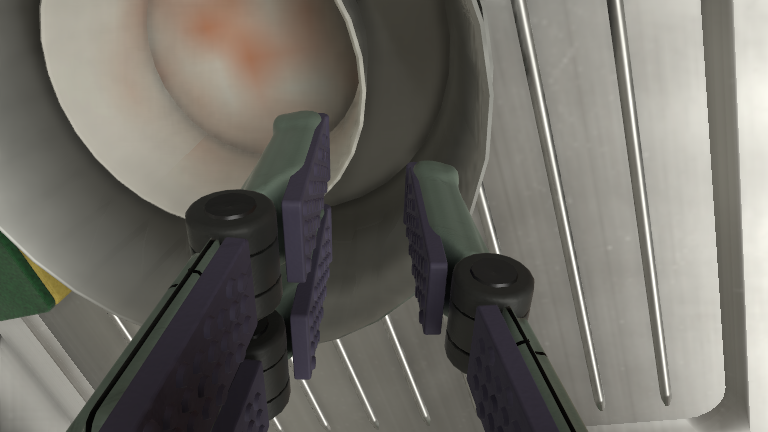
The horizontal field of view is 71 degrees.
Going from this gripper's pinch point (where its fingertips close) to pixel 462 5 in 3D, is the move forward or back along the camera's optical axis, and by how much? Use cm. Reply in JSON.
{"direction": "forward", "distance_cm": 4.4}

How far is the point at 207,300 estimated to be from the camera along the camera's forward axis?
0.071 metres

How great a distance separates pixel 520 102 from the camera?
0.999ft

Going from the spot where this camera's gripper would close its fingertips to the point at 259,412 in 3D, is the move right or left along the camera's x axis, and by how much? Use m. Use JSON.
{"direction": "left", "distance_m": 0.018}

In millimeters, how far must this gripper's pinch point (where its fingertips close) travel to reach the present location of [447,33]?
156

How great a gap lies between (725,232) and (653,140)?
2.90 inches

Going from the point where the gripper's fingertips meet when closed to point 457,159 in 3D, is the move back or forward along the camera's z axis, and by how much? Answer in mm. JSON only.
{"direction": "forward", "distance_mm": 85}

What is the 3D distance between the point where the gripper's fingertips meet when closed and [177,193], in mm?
165

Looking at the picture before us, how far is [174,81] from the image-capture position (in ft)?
0.946

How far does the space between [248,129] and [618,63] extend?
0.199m

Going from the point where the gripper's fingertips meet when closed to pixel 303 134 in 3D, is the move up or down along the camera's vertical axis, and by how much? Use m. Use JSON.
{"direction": "up", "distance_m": 0.020}

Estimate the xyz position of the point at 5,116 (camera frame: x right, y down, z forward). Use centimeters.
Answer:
(-16.8, -4.4, 24.0)

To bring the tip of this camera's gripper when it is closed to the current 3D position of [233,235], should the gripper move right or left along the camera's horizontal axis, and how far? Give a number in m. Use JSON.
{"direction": "left", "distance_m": 0.020}

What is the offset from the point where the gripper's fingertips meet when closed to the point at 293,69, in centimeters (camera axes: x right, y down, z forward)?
(-4.2, -7.6, 14.1)

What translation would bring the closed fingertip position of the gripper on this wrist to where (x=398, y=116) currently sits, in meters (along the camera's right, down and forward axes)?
(0.012, -0.053, 0.148)

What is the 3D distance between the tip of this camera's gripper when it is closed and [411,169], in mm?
19

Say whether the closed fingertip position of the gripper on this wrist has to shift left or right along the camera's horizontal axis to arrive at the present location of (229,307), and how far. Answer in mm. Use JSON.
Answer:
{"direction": "left", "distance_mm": 18}

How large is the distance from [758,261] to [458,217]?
0.944ft

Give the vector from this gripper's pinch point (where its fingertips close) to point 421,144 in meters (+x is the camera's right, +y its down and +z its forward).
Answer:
(0.024, -0.040, 0.153)

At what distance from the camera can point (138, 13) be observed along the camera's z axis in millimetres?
267
